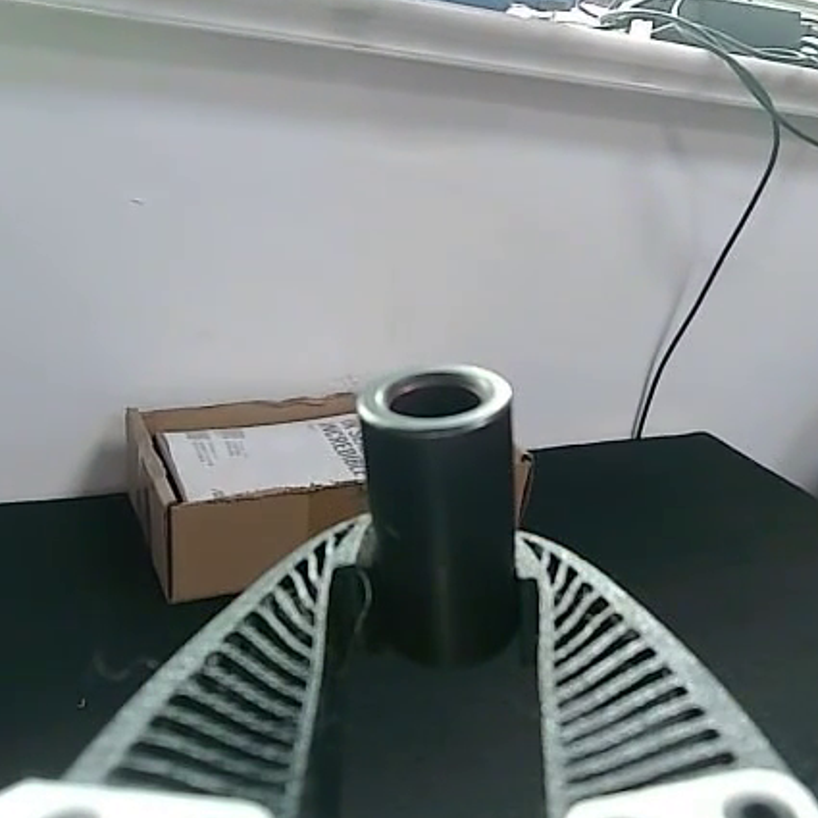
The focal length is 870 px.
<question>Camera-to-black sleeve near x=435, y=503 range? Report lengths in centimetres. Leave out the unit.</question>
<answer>11.3</answer>
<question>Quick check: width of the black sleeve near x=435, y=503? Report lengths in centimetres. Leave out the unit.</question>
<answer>2.0</answer>
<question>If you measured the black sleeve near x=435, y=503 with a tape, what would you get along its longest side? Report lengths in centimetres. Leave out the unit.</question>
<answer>4.2</answer>
